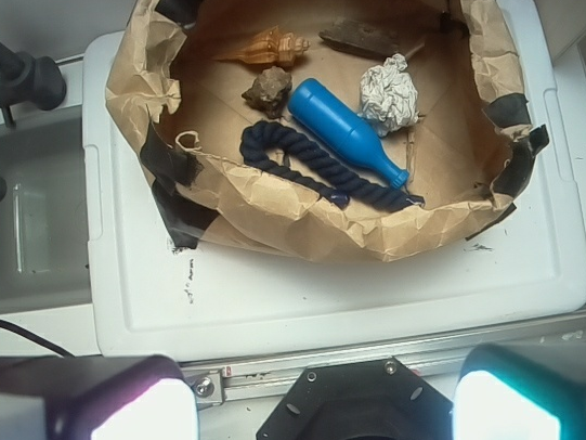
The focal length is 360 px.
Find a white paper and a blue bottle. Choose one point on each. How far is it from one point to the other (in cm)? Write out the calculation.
White paper: at (389, 91), depth ≈ 27.0 cm
Blue bottle: at (347, 130), depth ≈ 27.7 cm
Gap in the image plane ≈ 4.2 cm
Depth gap = 27.7 - 27.0 = 0.7 cm
Distance = sqrt(gap in the image plane^2 + depth gap^2) = sqrt(4.2^2 + 0.7^2) = 4.3 cm
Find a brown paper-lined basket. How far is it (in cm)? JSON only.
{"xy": [309, 219], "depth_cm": 18.6}
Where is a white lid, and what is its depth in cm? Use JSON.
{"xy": [341, 289], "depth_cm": 29.3}
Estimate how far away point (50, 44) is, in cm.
31.2
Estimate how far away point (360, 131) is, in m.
0.28
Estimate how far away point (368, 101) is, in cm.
26.9
